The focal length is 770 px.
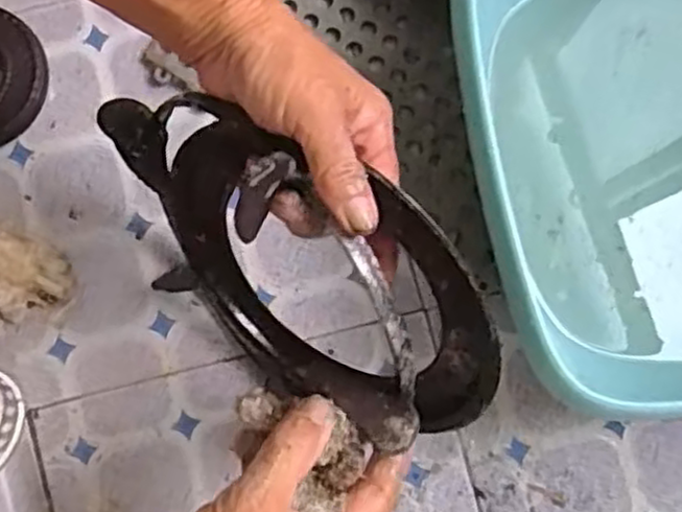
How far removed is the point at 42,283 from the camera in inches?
21.34

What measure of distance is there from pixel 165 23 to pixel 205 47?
21 mm

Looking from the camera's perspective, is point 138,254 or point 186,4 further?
point 138,254

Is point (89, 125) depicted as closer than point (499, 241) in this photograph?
No

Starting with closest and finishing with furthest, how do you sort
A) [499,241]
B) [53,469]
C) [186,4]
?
[186,4] < [499,241] < [53,469]

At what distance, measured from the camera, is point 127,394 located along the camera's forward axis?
0.55m

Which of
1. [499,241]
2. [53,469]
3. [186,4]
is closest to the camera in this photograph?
[186,4]

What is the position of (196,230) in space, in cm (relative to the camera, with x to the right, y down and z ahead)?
(-9.3, -1.6, 49.1)

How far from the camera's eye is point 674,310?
22.18 inches

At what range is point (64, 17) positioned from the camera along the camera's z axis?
582mm

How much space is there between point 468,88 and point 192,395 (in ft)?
0.94

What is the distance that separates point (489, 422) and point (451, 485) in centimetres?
5.3

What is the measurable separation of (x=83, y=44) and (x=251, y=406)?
0.35 meters

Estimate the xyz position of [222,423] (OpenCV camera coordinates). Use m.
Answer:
(-0.085, 0.121, 0.551)

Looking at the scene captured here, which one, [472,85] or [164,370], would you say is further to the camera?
[164,370]

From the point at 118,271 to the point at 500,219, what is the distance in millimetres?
278

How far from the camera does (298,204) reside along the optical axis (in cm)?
35.6

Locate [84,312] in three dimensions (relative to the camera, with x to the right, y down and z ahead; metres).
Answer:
(-0.188, 0.042, 0.554)

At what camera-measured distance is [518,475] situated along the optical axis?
56.5 centimetres

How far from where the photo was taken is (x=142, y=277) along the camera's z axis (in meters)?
0.56

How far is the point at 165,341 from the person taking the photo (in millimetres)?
555

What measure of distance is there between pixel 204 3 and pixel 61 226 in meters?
0.28

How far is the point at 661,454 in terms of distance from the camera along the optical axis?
1.892 feet
